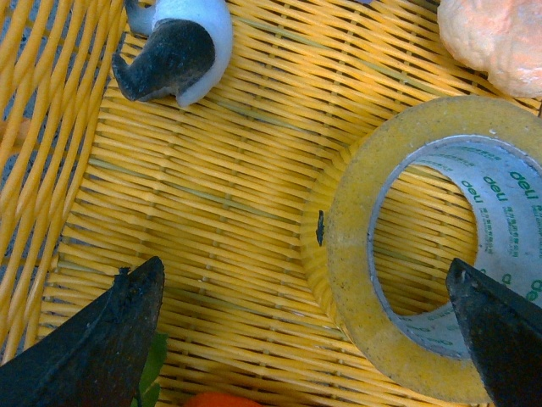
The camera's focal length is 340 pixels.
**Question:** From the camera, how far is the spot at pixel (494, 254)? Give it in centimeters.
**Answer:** Around 15 centimeters.

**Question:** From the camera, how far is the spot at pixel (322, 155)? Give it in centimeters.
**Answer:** Around 16 centimeters.

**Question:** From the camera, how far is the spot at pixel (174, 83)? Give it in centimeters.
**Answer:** Around 12 centimeters.

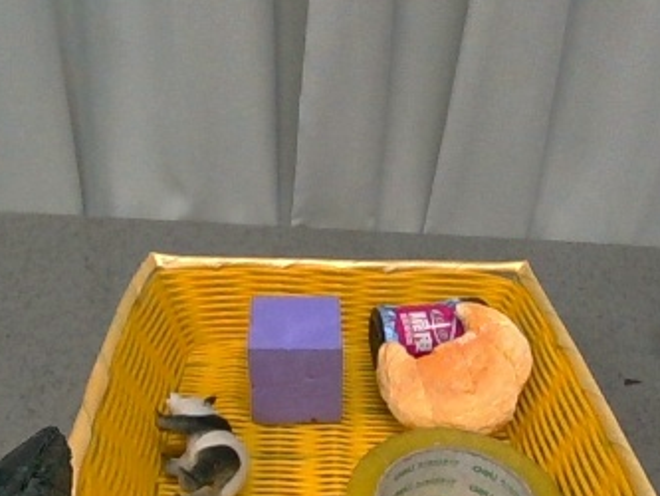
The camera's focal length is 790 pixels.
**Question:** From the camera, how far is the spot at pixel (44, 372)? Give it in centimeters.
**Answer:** Around 53 centimeters.

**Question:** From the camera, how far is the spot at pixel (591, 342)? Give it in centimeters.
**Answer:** Around 61 centimeters.

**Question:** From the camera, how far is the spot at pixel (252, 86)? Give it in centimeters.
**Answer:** Around 67 centimeters.

